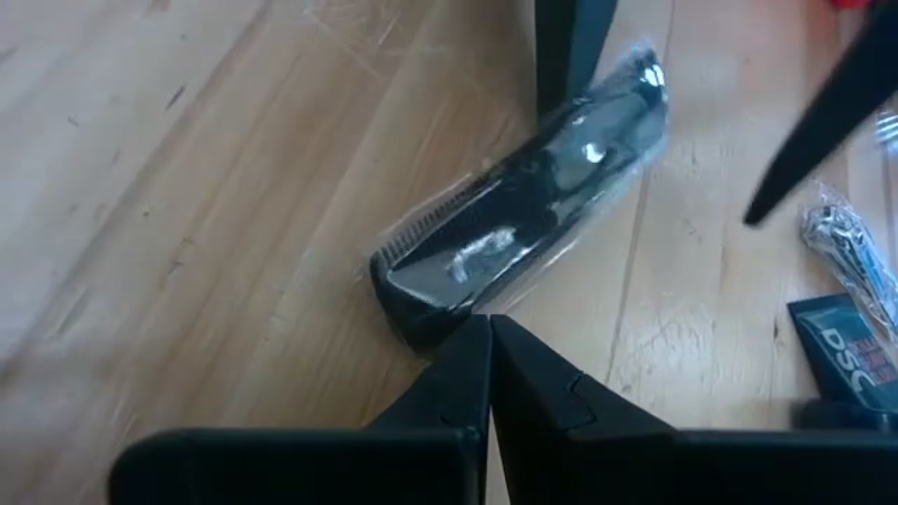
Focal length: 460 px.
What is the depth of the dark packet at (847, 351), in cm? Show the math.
Real size ≈ 4.2 cm
Opposite edges: (827, 297), (868, 407)
Apparent size = √((868 - 827)² + (407 - 297)²) = 117 px
Depth = focal length × real size / apparent size = 460 × 4.2 / 117 = 16.5 cm
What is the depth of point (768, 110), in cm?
19.7
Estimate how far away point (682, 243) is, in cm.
15.5
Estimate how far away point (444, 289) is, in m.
0.10
